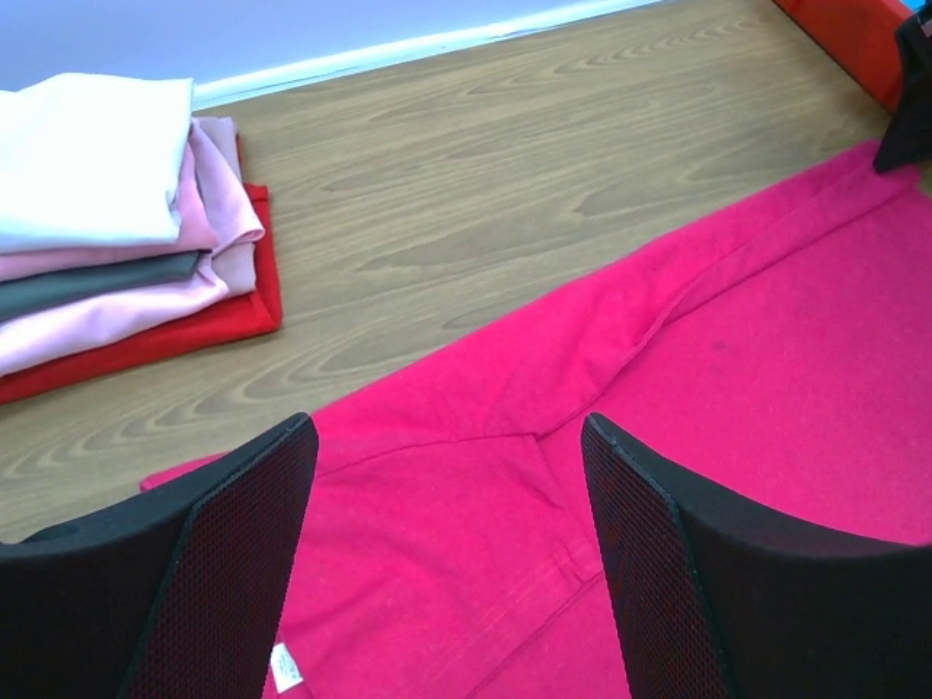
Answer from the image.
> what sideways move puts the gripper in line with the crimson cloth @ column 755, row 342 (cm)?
For the crimson cloth @ column 755, row 342: 21.9 centimetres right.
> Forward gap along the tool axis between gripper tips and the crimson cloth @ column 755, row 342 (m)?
Roughly 0.197 metres ahead of the tips.
